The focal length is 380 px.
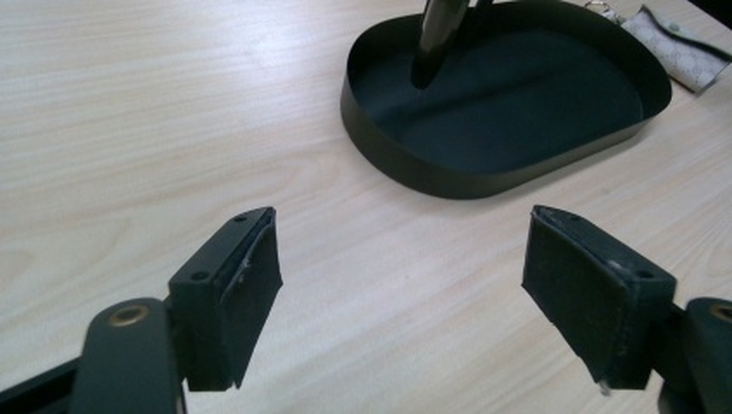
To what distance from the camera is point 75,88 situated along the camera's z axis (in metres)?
0.23

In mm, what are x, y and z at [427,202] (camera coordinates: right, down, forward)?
(38, -3, 237)

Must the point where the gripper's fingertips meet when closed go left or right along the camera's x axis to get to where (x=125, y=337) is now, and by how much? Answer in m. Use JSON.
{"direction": "left", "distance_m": 0.049}

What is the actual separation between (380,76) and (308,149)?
93 mm

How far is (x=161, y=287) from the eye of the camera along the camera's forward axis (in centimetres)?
18.0

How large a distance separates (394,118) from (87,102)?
196 millimetres

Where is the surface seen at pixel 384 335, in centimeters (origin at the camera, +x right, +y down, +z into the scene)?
(0.9, 6.5, 18.9)

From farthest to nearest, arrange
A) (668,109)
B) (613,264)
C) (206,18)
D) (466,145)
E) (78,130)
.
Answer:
(668,109) > (206,18) > (466,145) > (78,130) > (613,264)

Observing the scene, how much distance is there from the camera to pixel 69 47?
0.818 ft

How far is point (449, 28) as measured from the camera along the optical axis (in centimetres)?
21.1

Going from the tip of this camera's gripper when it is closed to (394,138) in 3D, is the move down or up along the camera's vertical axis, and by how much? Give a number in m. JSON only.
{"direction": "up", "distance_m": 0.055}

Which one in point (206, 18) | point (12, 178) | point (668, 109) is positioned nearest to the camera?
point (12, 178)

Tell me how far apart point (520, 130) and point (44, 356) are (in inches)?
12.29

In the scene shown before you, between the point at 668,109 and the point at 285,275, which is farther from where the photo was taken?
the point at 668,109

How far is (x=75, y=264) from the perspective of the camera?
0.584 feet

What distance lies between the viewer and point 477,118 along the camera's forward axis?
287 mm

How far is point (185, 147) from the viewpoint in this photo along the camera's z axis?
0.22 m

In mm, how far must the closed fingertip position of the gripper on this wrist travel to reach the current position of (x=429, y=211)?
124

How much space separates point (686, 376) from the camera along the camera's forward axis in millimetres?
61

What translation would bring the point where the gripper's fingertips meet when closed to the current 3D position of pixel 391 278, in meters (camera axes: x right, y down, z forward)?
(0.004, 0.032, 0.092)

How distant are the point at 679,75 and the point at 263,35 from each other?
0.40m

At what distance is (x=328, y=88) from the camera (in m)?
0.27

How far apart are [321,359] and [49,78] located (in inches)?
9.49

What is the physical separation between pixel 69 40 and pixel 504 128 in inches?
12.37

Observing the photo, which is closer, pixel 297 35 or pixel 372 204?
pixel 372 204

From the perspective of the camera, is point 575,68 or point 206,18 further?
point 575,68

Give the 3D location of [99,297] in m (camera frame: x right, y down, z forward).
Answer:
(-0.124, 0.042, 0.172)
